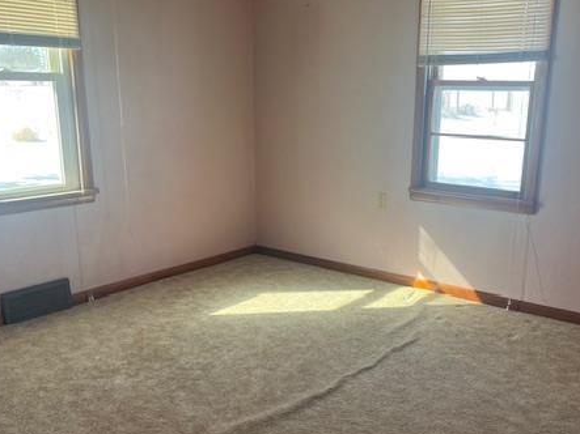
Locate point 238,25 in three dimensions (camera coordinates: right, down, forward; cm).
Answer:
(-40, -152, 497)

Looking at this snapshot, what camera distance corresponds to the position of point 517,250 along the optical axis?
12.7 feet

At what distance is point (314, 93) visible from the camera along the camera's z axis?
4761mm

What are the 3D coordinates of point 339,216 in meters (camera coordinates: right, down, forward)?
(0.40, 0.00, 4.81)

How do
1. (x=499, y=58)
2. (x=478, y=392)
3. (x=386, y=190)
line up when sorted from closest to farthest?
(x=478, y=392)
(x=499, y=58)
(x=386, y=190)

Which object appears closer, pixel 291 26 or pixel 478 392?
pixel 478 392

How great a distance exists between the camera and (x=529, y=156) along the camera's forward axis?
12.2 feet

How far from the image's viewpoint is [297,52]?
15.8 ft

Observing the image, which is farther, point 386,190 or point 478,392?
point 386,190

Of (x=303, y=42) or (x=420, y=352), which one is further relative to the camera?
(x=303, y=42)

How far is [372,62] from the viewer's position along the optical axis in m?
4.39

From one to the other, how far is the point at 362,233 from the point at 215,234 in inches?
48.2

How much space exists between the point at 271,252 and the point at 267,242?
0.10 m

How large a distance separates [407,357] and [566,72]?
6.31ft

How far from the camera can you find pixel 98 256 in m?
4.26

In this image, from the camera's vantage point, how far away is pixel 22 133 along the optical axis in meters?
3.85

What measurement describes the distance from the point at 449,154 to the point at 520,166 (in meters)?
0.53

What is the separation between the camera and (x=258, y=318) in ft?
12.6

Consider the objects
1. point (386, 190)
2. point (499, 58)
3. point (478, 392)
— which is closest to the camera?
point (478, 392)

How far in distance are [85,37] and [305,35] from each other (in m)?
1.61

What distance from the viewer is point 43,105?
391cm

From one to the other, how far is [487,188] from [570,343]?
45.5 inches

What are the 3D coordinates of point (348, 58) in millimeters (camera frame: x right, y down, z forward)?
(438, -1168, 4514)
